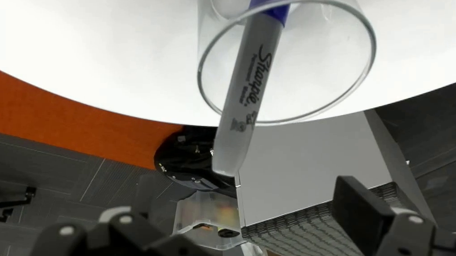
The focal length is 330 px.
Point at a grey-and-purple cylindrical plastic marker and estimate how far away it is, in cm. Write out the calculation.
Pixel: (265, 24)
Endpoints: (230, 82), (263, 92)
Size in the image = √((263 - 230)² + (92 - 82)²) = 34 px
Physical size ≈ 1.7 cm
Depth = focal length × physical size / size in the image = 330 × 1.7 / 34 = 16.5 cm
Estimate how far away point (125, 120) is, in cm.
154.5
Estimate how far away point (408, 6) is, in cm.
22.5
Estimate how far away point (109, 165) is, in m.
1.89
